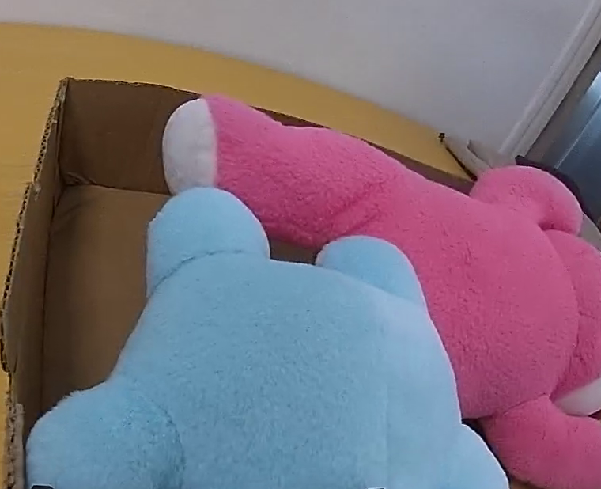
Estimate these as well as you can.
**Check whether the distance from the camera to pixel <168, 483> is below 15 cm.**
Yes

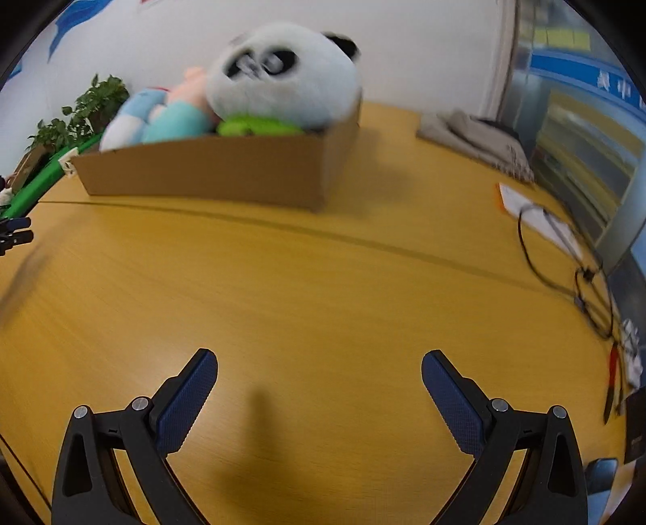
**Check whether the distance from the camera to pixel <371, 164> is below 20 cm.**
No

